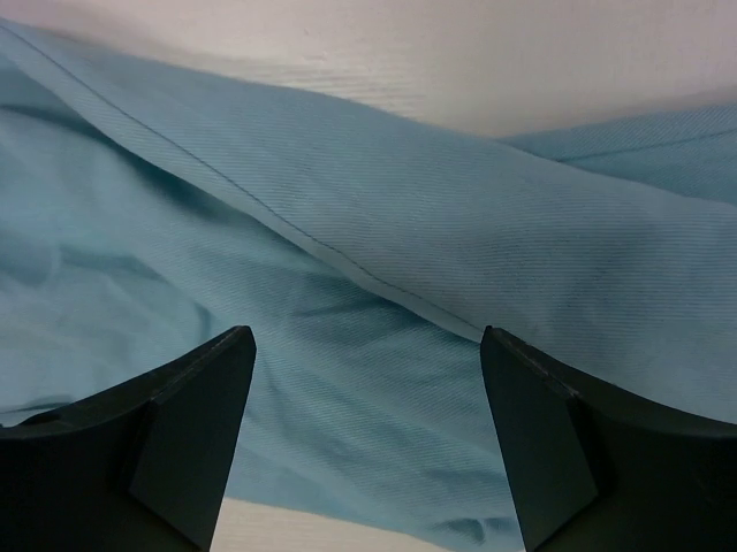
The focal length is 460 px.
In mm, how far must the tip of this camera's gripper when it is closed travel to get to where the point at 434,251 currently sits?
49

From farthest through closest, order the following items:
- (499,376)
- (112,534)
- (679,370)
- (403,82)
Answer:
1. (403,82)
2. (679,370)
3. (499,376)
4. (112,534)

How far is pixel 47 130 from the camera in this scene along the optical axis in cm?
20.3

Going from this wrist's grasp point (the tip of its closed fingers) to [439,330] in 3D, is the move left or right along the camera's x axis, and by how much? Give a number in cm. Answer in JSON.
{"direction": "right", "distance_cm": 3.2}

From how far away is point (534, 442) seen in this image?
99mm

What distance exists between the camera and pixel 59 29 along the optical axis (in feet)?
0.684

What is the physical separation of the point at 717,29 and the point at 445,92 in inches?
4.35

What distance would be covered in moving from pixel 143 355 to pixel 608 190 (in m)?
0.235

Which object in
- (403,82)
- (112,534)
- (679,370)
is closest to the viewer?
(112,534)

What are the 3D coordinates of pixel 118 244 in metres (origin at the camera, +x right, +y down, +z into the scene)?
(-0.118, -0.014, 0.215)

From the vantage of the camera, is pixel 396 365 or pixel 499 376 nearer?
pixel 499 376

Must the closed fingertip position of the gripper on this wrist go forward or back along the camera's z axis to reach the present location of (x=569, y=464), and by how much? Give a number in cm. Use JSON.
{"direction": "back", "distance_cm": 6.7}

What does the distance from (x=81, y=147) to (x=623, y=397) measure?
0.222m

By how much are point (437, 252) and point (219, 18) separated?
5.60 inches

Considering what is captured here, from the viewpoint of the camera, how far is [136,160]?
0.195 metres

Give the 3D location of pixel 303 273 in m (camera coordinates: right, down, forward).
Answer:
(-0.026, 0.000, 0.197)

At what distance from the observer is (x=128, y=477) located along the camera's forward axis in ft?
0.243

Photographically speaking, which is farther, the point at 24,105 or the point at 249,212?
the point at 24,105

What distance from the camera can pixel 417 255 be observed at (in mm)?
177

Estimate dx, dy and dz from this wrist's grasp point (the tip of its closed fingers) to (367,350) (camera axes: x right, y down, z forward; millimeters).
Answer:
(1, 12, 46)

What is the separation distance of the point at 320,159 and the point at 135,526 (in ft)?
0.448

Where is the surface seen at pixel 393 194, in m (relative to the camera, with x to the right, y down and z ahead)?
(0.011, -0.031, 0.179)

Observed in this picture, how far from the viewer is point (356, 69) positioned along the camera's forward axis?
200mm

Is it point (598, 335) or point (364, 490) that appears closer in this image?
point (598, 335)

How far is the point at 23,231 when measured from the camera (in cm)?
22.6

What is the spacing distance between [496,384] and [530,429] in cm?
2.8

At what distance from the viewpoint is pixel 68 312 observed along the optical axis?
9.34 inches
